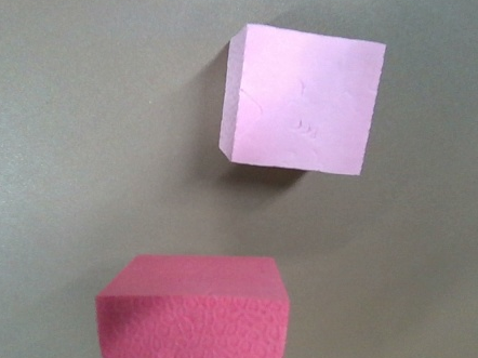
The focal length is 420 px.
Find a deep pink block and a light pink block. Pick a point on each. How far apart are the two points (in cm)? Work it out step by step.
Deep pink block: pixel (191, 328), depth ~ 12.2 cm
Light pink block: pixel (304, 100), depth ~ 18.7 cm
Difference in the image plane ~ 9.8 cm
Depth difference = 18.7 - 12.2 = 6.5 cm
Distance = sqrt(difference in the image plane**2 + depth difference**2) = sqrt(9.8**2 + 6.5**2) = 11.8 cm
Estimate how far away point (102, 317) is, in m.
0.122
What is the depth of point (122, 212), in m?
0.254
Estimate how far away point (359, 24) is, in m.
0.238
